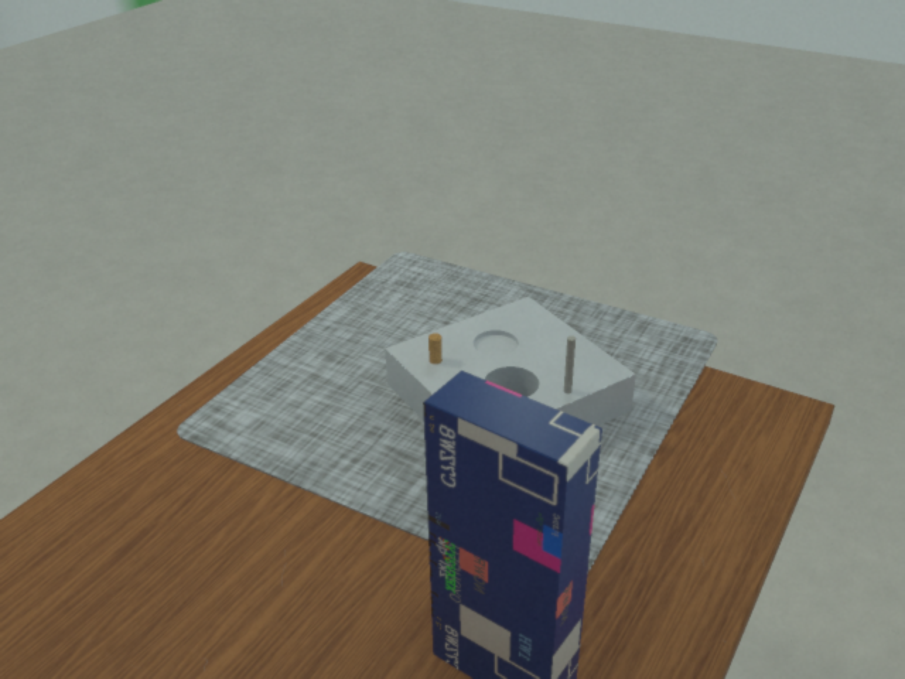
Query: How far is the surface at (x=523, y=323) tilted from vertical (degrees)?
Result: Around 90 deg.
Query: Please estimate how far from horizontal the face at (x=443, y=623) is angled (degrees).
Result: Around 90 deg.
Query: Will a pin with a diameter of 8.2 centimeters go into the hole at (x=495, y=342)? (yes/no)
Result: No.
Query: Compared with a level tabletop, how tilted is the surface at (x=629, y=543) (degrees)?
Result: Around 0 deg.
